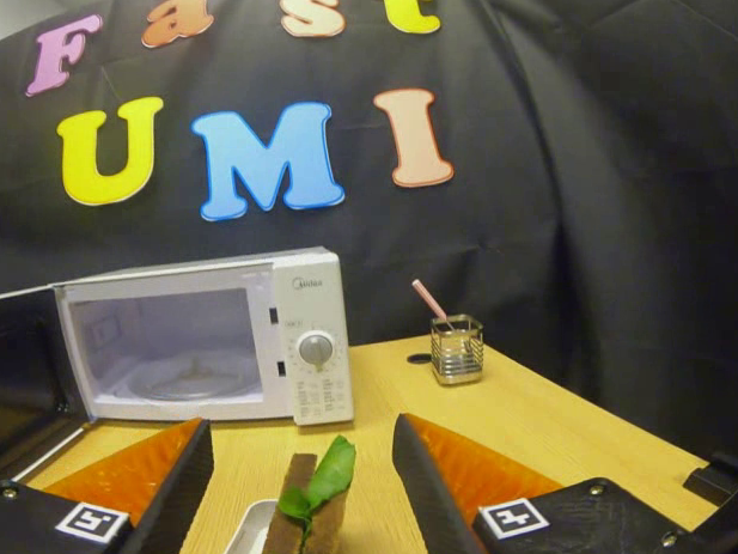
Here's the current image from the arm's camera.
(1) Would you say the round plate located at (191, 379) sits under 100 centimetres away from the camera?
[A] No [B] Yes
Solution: B
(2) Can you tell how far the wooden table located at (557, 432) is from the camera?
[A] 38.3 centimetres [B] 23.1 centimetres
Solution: A
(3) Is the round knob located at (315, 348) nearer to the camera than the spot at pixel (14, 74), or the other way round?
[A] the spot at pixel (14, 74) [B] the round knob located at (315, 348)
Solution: B
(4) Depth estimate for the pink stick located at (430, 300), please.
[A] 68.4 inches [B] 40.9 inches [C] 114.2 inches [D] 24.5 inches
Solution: D
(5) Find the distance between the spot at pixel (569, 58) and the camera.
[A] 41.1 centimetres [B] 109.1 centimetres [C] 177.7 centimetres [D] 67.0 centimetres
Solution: D
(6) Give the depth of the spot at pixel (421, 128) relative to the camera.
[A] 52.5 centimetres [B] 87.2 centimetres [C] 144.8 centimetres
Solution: B
